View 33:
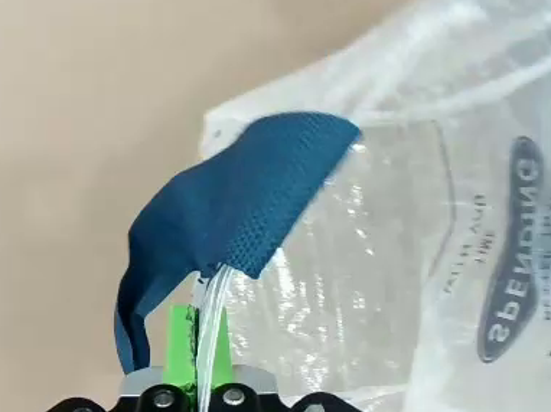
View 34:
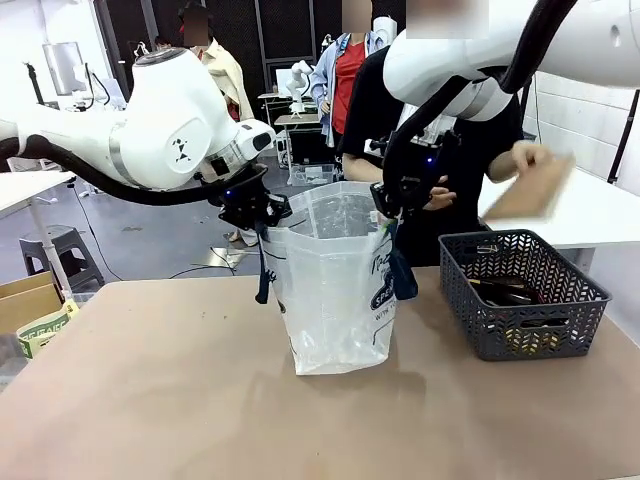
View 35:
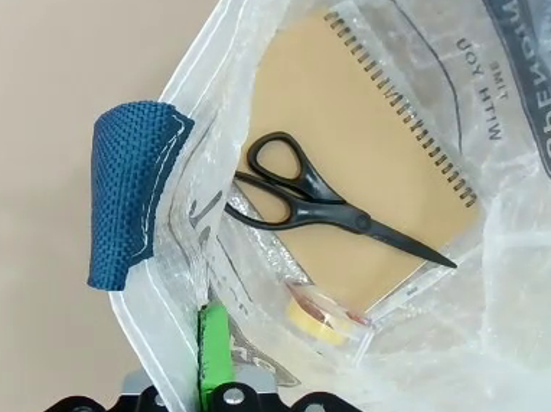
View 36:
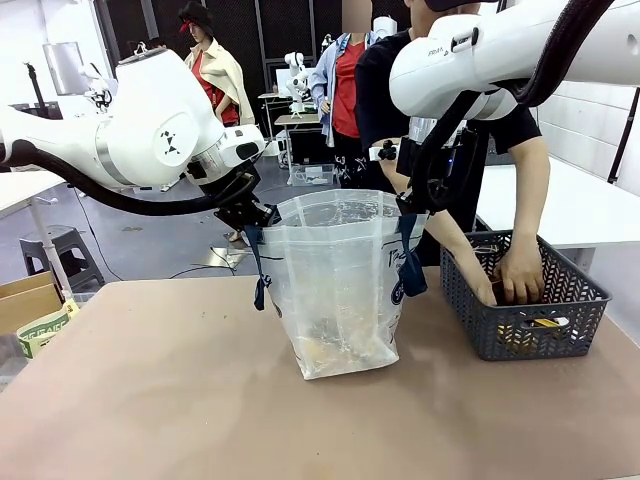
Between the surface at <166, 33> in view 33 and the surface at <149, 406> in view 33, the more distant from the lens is the surface at <166, 33> in view 33.
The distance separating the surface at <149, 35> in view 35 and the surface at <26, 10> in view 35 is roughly 102 mm.
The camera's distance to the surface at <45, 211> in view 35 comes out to 362 mm.
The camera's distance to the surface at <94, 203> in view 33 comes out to 374 mm.
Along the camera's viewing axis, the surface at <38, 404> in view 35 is 352 mm out.
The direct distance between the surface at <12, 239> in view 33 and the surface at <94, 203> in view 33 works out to 68 mm.
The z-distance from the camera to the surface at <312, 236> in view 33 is 412 mm.
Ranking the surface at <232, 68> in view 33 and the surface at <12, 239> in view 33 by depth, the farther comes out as the surface at <232, 68> in view 33.
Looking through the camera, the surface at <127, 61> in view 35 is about 383 mm away.
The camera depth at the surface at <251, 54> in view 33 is 421 mm.
